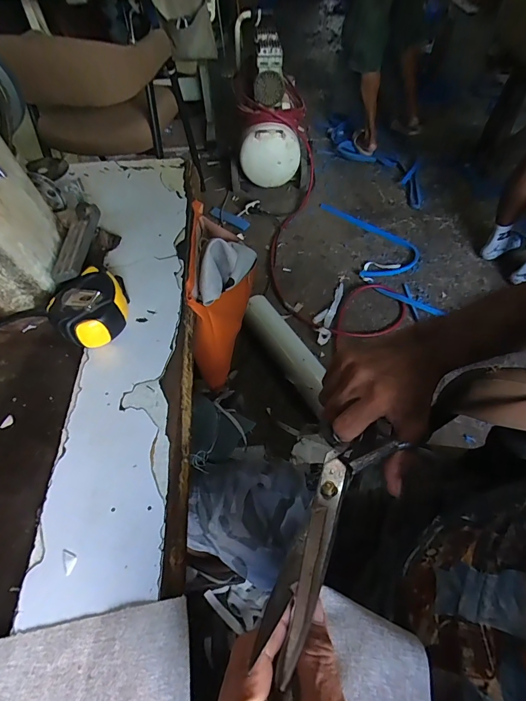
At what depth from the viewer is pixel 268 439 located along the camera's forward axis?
1.127 metres

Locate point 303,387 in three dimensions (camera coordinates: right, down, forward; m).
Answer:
(0.123, 0.113, 1.119)

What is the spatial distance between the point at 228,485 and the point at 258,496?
4.1 centimetres

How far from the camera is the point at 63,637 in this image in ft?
0.793

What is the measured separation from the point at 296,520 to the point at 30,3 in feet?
7.838

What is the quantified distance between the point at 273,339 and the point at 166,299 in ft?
2.657

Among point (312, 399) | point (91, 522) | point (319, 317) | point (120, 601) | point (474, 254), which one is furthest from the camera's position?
point (474, 254)

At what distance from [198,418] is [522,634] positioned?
387mm

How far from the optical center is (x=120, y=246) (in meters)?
0.468

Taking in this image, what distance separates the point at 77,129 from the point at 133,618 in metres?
1.563

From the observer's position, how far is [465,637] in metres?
0.268

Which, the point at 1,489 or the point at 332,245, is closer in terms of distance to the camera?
the point at 1,489

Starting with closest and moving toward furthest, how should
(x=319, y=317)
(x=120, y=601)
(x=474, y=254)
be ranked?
(x=120, y=601) < (x=319, y=317) < (x=474, y=254)

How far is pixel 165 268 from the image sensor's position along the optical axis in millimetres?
447

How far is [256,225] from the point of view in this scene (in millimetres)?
1701

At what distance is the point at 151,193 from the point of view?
0.546 meters

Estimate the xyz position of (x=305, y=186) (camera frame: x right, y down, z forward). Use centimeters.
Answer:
(20.9, -81.2, 182.6)

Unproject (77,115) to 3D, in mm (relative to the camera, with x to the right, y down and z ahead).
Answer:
(-642, -814, 1278)

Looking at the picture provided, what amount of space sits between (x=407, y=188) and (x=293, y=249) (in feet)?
2.292

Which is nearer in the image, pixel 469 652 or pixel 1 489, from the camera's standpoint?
pixel 469 652

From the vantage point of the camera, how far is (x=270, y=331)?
4.035 ft

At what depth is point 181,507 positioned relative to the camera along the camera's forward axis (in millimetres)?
308

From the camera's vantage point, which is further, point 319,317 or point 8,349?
point 319,317
